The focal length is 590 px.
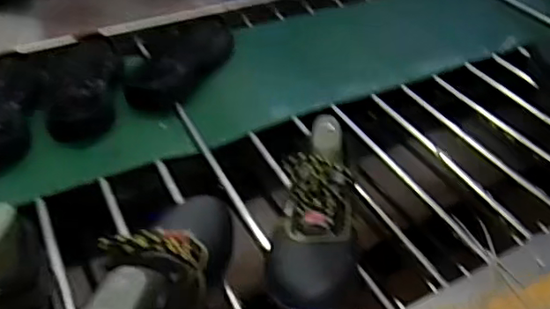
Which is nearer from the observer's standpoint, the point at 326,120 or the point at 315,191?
the point at 315,191

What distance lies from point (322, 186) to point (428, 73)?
475 millimetres

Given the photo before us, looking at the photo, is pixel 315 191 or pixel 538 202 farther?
pixel 538 202

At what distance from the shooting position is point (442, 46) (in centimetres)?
110.9

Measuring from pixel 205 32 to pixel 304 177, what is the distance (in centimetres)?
57.4

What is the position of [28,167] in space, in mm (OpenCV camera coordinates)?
(-327, 16, 916)

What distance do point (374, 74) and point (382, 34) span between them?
0.165m

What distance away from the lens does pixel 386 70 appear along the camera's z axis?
1.072 m

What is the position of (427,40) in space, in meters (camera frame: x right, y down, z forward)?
(0.305, -0.231, 1.143)

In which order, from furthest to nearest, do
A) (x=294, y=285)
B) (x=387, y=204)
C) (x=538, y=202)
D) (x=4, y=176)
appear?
(x=387, y=204) > (x=4, y=176) > (x=538, y=202) > (x=294, y=285)

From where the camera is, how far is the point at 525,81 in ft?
3.174

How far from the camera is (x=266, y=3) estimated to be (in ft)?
4.157

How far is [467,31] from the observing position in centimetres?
113.6

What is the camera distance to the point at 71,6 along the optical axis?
1.475 meters

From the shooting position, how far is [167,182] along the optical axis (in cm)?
85.7

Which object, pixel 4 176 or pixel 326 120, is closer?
pixel 326 120

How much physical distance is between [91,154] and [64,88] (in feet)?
0.535

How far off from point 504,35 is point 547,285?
643 millimetres

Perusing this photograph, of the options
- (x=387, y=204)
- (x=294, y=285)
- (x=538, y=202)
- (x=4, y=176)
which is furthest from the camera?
(x=387, y=204)

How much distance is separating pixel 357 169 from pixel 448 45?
12.57 inches

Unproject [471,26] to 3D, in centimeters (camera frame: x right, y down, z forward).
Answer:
(40.1, -26.4, 114.8)

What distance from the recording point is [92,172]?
888 mm

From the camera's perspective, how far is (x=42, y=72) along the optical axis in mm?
1064
